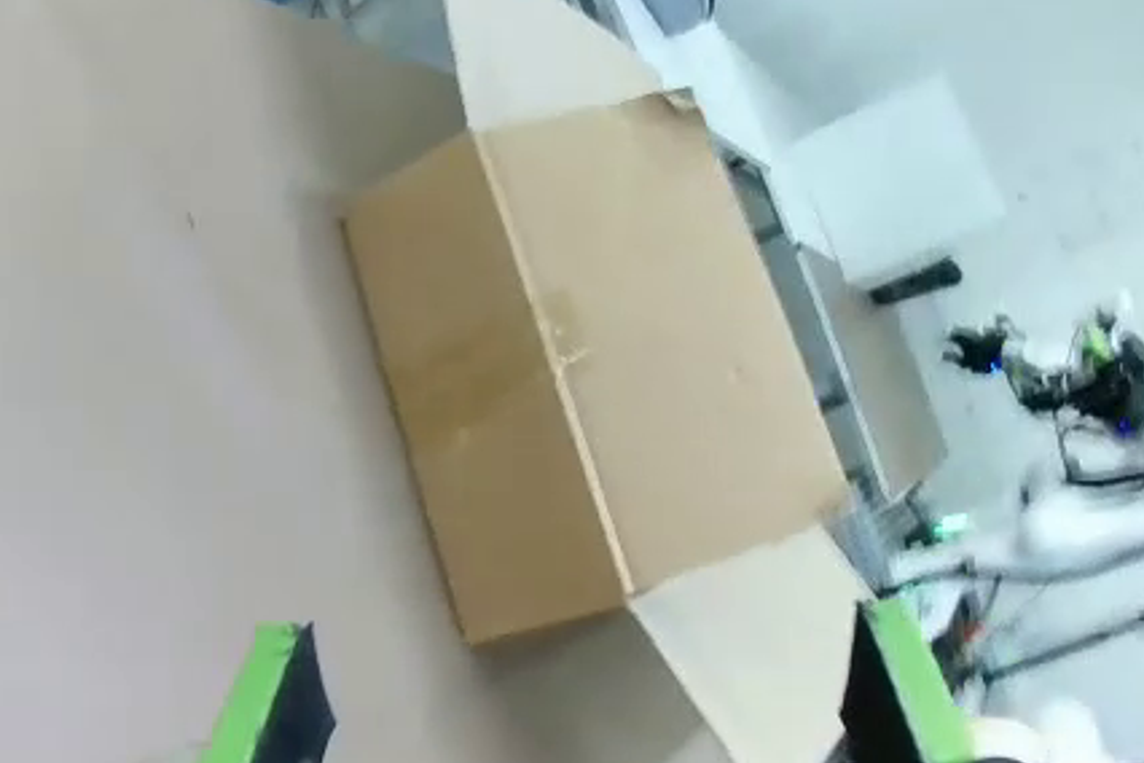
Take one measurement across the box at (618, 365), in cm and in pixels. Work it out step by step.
Physical span: about 20.8 cm
Edges: (400, 429), (782, 318)
Span in the image = sqrt((782 - 400)^2 + (429 - 318)^2) = 398 px
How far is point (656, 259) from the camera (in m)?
0.49
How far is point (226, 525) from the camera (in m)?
0.39
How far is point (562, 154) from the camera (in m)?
0.49
